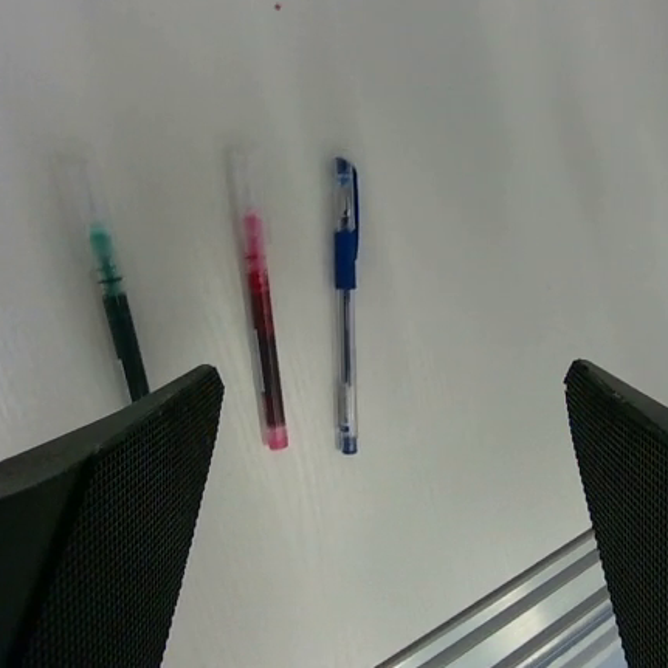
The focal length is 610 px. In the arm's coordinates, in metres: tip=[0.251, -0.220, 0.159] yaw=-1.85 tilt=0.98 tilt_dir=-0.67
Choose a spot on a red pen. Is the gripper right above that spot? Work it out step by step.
Red pen: pixel (258, 281)
Where the gripper would land: (230, 338)
Error right in the picture: about 0.012 m
Error up in the picture: about 0.027 m
Picture right, in the arm's axes = (cos(yaw), sin(yaw)) = (cos(-1.85), sin(-1.85)) = (-0.276, -0.961)
Picture up, in the arm's axes = (-sin(yaw), cos(yaw)) = (0.961, -0.276)
Move = error right * picture right + error up * picture up = 0.012 * (-0.276, -0.961) + 0.027 * (0.961, -0.276) = (0.023, -0.019) m
Goal = tip + move = (0.251, -0.220) + (0.023, -0.019) = (0.274, -0.239) m
Distance to move = sqrt(0.023^2 + (-0.019)^2) = 0.030 m
Lined up (within 0.02 m)? 0.030 >= 0.02, so no
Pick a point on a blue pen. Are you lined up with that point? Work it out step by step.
Blue pen: pixel (347, 202)
Where the gripper would land: (230, 338)
Error right in the picture: about 0.058 m
Error up in the picture: about 0.067 m
Picture right, in the arm's axes = (cos(yaw), sin(yaw)) = (cos(-1.85), sin(-1.85)) = (-0.276, -0.961)
Picture up, in the arm's axes = (-sin(yaw), cos(yaw)) = (0.961, -0.276)
Move = error right * picture right + error up * picture up = 0.058 * (-0.276, -0.961) + 0.067 * (0.961, -0.276) = (0.048, -0.074) m
Goal = tip + move = (0.251, -0.220) + (0.048, -0.074) = (0.299, -0.294) m
Distance to move = sqrt(0.048^2 + (-0.074)^2) = 0.088 m
Lined up (within 0.02 m)? 0.088 >= 0.02, so no
